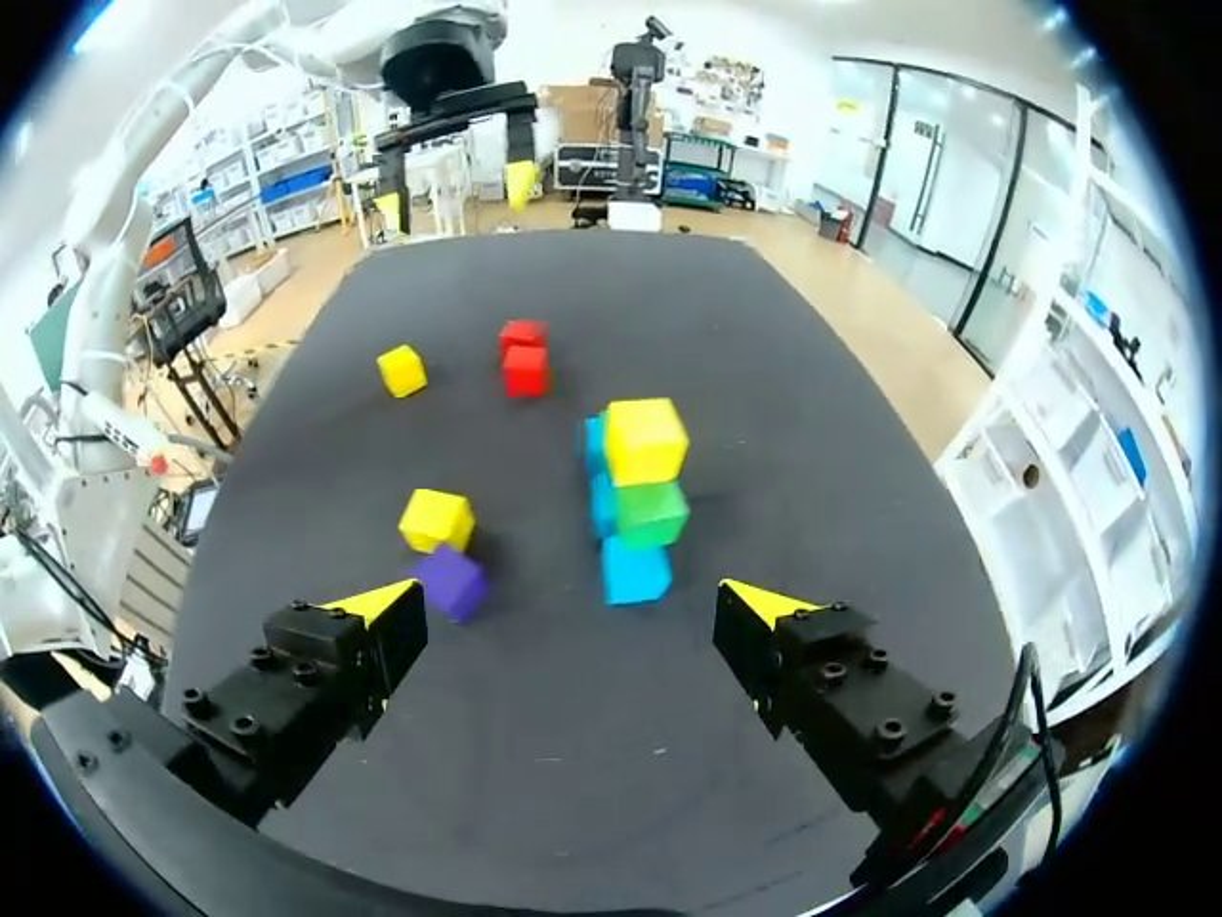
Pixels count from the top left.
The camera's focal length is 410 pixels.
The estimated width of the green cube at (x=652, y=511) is 3.5 cm.
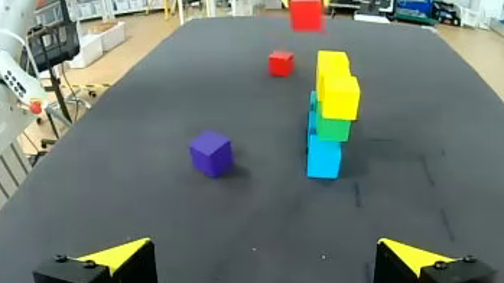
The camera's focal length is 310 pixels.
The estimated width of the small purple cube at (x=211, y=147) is 3.8 cm.
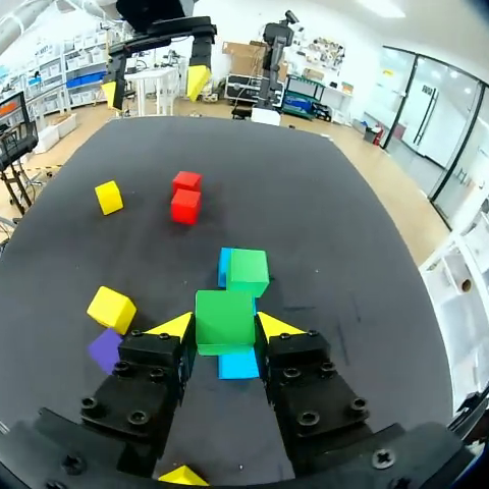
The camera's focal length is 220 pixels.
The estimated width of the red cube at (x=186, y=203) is 3.5 cm.
